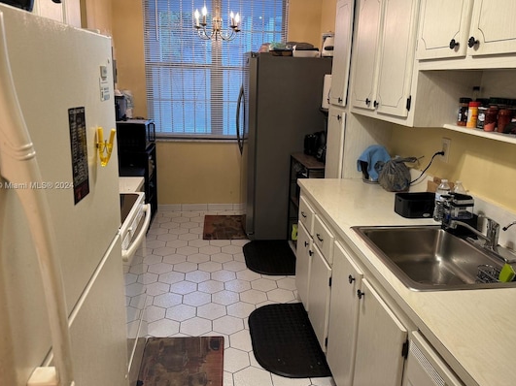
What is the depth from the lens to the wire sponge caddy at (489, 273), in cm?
156.2
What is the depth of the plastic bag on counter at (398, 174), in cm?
248.4
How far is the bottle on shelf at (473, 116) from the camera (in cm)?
176.4
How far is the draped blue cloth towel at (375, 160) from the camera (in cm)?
268.8
